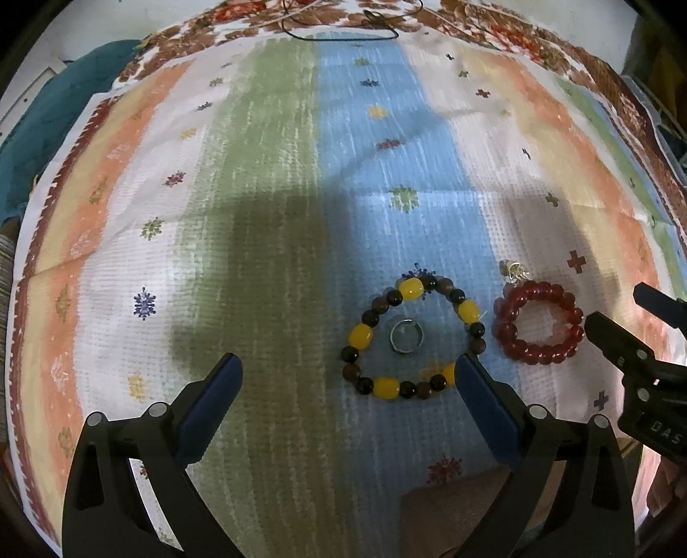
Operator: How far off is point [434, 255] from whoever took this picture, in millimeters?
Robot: 159 millimeters
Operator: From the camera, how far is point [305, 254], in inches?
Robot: 6.3 inches
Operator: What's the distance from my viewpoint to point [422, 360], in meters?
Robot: 0.139 meters
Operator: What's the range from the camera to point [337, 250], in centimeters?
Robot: 16.0 centimeters
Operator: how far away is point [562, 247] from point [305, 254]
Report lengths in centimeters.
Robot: 19.9 centimeters
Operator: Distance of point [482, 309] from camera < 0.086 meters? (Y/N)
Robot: N
